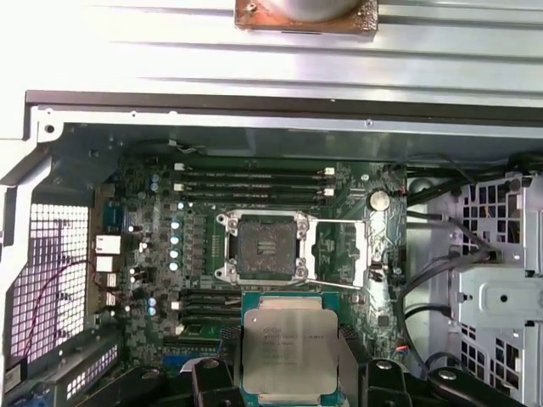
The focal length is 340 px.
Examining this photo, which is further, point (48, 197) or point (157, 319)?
point (157, 319)

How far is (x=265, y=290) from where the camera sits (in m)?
0.340

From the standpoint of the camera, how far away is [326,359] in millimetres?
151

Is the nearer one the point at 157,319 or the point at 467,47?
the point at 157,319

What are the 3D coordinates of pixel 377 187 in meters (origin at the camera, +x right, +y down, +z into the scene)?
(0.110, -0.020, 0.344)

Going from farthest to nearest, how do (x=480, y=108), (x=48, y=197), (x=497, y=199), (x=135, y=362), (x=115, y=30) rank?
(x=115, y=30), (x=135, y=362), (x=497, y=199), (x=48, y=197), (x=480, y=108)

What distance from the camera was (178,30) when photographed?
37.1cm

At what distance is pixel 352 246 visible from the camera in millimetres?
344

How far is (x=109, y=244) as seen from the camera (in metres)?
0.313

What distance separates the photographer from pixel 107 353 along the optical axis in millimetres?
305

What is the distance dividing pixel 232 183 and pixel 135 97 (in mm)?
159

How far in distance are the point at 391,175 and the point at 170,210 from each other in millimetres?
228

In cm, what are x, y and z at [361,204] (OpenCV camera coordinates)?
(9.4, -0.2, 34.5)

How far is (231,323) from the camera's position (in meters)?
0.336

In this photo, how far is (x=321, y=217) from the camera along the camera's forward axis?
34.3 cm

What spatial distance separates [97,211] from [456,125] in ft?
0.998

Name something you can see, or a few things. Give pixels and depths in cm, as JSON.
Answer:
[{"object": "cpu", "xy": [291, 348], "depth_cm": 15.2}]

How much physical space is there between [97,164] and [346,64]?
10.90 inches
